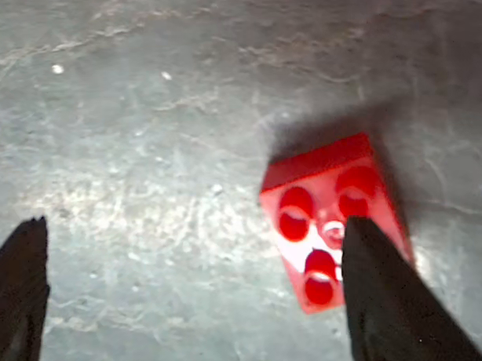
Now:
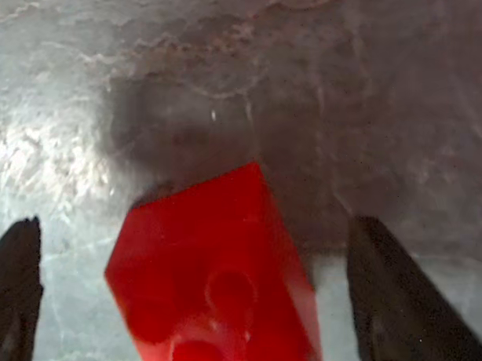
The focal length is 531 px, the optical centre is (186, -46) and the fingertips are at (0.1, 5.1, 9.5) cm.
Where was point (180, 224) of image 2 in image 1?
[309, 173]
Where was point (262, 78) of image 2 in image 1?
[371, 68]
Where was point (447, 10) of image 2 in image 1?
out of view
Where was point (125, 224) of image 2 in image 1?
[267, 172]
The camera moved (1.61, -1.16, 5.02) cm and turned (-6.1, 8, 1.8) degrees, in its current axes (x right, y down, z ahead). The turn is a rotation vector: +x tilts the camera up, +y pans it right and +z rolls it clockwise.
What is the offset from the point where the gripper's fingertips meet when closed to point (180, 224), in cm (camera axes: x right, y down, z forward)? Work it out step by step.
Match in image 1: (309, 173)
Lens distortion: small
Without the rotation = (309, 173) rotated by (6.1, -8, -1.8) degrees = (235, 103)
Shift in y = 103 - 224 = -121 px
Pixels from centre = 103 - (-46) = 149 px
Depth = (focal length · move down - pixels from centre · move ahead) / shift = (531 · (-1.16) - 149 · 5.02) / (-121) = (-615.96 - 747.98) / (-121) = -1363.94 / (-121) = 11.3 cm
Right of the camera ≈ -0.1 cm
Down from the camera ≈ 5.3 cm
From the fingertips = (right, down, depth) - fingertips = (-0.1, 5.3, 11.3) - (0.1, 5.1, 9.5) = (-0.2, 0.2, 1.8) cm
Between the fingers? maybe
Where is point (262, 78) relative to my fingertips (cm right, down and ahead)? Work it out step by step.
Match in image 1: (371, 68)
Lens distortion: small
Without the rotation = (371, 68) rotated by (6.1, -8, -1.8) degrees = (291, 2)
Shift in y = 2 - 78 = -76 px
Pixels from centre = 2 - (-46) = 48 px
Depth = (focal length · move down - pixels from centre · move ahead) / shift = (531 · (-1.16) - 48 · 5.02) / (-76) = (-615.96 - 240.96) / (-76) = -856.92 / (-76) = 11.3 cm
Right of the camera = (x - centre x) · depth / focal length = (262 - 186) · 11.3 / 531 = 1.6 cm
Down from the camera = (y - centre y) · depth / focal length = (78 - (-46)) · 11.3 / 531 = 2.6 cm
From the fingertips = (right, down, depth) - fingertips = (1.6, 2.6, 11.3) - (0.1, 5.1, 9.5) = (1.5, -2.5, 1.8) cm
Between the fingers? no
